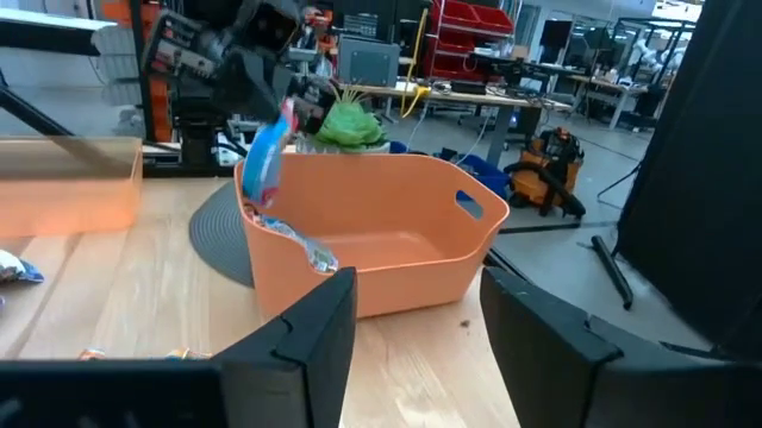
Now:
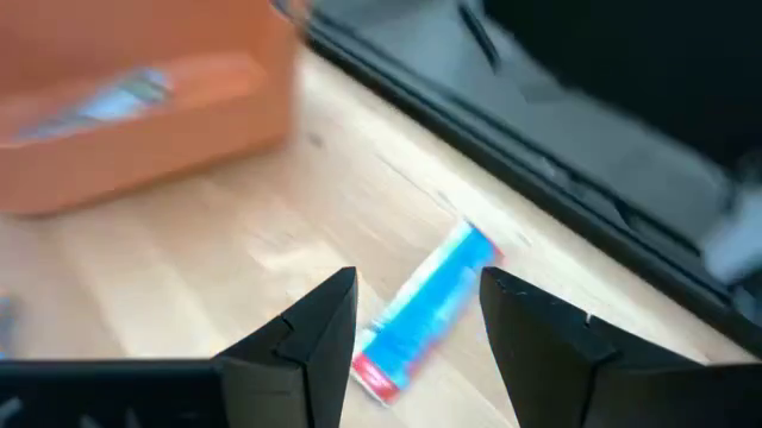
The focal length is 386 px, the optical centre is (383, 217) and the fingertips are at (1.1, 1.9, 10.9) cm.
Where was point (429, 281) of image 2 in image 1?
out of view
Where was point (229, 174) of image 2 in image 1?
[391, 329]
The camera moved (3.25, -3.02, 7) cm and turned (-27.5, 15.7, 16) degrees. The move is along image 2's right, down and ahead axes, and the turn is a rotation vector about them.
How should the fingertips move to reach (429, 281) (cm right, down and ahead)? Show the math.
In image 1: out of view, so can't triangulate
Estimated depth ≈ 24.0 cm
Right of the camera = (x − centre x) × depth ÷ focal length = (429 − 383) × 24.0 ÷ 386 = 2.9 cm
Down from the camera = (y − centre y) × depth ÷ focal length = (281 − 217) × 24.0 ÷ 386 = 4.0 cm
From the fingertips = (right, down, depth) − fingertips = (2.9, 4.0, 24.0) − (1.1, 1.9, 10.9) = (1.8, 2.1, 13.1) cm
Between the fingers? no
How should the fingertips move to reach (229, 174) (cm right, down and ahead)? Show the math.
In image 1: (391, 329)
Lens distortion: small
Corrected for the turn = (391, 329) rotated by (27.5, -15.7, -16) degrees = (288, 150)
Disparity in x = 288 − 229 = 59 px
Pixels from centre = 288 − 383 = -95 px
Depth = (focal length × move right − pixels from centre × move ahead) ÷ disparity = (386 × 3.25 − (-95) × 7) ÷ 59 = (1254.5 − (-665)) ÷ 59 = 1919.5 ÷ 59 = 32.5 cm
Right of the camera ≈ -13.1 cm
Down from the camera ≈ -3.7 cm
From the fingertips = (right, down, depth) − fingertips = (-13.1, -3.7, 32.5) − (1.1, 1.9, 10.9) = (-14.2, -5.6, 21.6) cm
Between the fingers? no
